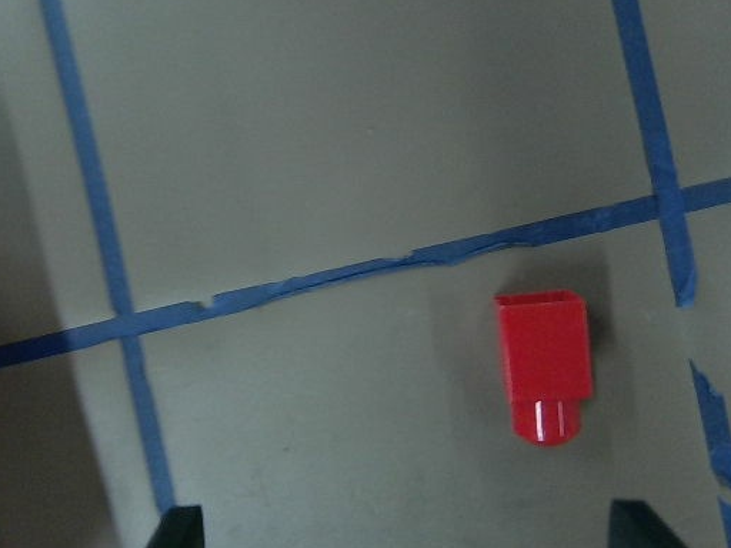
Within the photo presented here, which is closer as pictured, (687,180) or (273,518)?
(687,180)

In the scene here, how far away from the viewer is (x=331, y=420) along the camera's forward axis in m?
0.272

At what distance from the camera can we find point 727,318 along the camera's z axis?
0.254m

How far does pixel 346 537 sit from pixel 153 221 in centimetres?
15.4

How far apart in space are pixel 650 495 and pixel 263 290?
6.84 inches

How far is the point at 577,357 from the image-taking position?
23.7 centimetres

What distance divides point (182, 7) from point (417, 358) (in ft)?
0.558

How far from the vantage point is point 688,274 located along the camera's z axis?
0.254m

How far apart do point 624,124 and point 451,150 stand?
2.56 inches

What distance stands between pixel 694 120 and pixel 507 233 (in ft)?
0.262

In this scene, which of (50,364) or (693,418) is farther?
(50,364)

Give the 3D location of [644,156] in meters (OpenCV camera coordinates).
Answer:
(0.105, -0.044, 0.253)

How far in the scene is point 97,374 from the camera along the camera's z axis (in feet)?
0.921

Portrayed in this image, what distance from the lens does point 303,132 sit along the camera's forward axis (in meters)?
0.265

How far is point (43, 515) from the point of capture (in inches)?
11.31

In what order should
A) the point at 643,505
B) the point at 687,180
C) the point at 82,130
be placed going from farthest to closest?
the point at 82,130 → the point at 687,180 → the point at 643,505

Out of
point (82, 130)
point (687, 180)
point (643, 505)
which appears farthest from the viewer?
point (82, 130)

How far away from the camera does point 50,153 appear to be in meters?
0.276

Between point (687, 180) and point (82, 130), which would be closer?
point (687, 180)

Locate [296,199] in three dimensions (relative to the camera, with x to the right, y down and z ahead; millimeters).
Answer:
(-28, -30, 267)

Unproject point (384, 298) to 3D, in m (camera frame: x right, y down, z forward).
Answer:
(0.008, 0.010, 0.266)

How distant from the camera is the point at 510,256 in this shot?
0.854ft

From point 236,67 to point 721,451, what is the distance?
0.243m
